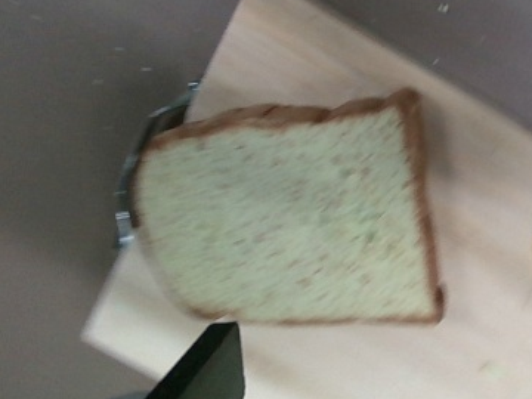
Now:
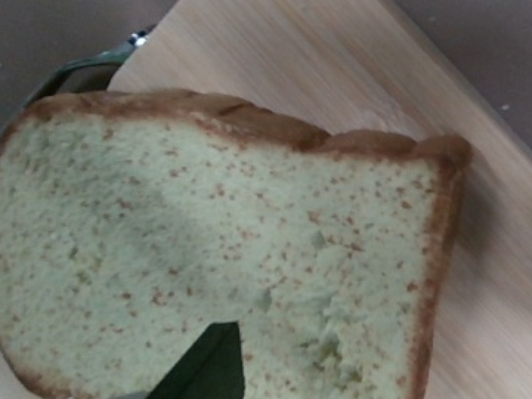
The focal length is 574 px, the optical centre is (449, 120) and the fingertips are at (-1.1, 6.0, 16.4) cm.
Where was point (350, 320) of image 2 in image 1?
[377, 215]
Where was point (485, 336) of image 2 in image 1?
[462, 207]
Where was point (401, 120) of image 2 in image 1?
[372, 88]
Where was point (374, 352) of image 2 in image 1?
[397, 230]
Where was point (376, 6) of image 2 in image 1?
[337, 24]
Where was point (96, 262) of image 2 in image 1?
[216, 226]
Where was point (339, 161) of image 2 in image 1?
[341, 123]
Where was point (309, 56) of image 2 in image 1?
[305, 65]
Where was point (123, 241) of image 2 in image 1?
[229, 209]
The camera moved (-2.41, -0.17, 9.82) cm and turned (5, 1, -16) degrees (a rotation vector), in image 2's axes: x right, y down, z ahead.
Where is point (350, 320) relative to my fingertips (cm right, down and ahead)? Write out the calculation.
In image 1: (377, 215)
Lens distortion: small
Without the rotation = (377, 215) rotated by (-5, -1, 16) degrees = (335, 241)
Parallax in y = 241 - 320 = -79 px
Pixels from centre = 241 - 120 = 121 px
Depth = (focal length × move down - pixels from centre × move ahead) / parallax = (574 × (-0.17) - 121 × 9.82) / (-79) = (-97.58 - 1188.22) / (-79) = -1285.8 / (-79) = 16.3 cm
Right of the camera = (x - centre x) × depth / focal length = (350 - 449) × 16.3 / 574 = -2.8 cm
Down from the camera = (y - centre y) × depth / focal length = (320 - 120) × 16.3 / 574 = 5.7 cm
Offset = (right, down, depth) - fingertips = (-2.8, 5.7, 16.3) - (-1.1, 6.0, 16.4) = (-1.7, -0.3, -0.1) cm
Between the fingers? yes
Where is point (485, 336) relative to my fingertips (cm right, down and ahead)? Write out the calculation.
In image 1: (462, 207)
Lens distortion: small
Without the rotation = (462, 207) rotated by (-5, -1, 16) degrees = (420, 257)
Parallax in y = 257 - 336 = -79 px
Pixels from centre = 257 - 120 = 137 px
Depth = (focal length × move down - pixels from centre × move ahead) / parallax = (574 × (-0.17) - 137 × 9.82) / (-79) = (-97.58 - 1345.34) / (-79) = -1442.92 / (-79) = 18.3 cm
Right of the camera = (x - centre x) × depth / focal length = (485 - 449) × 18.3 / 574 = 1.1 cm
Down from the camera = (y - centre y) × depth / focal length = (336 - 120) × 18.3 / 574 = 6.9 cm
Offset = (right, down, depth) - fingertips = (1.1, 6.9, 18.3) - (-1.1, 6.0, 16.4) = (2.2, 0.9, 1.9) cm
Between the fingers? no
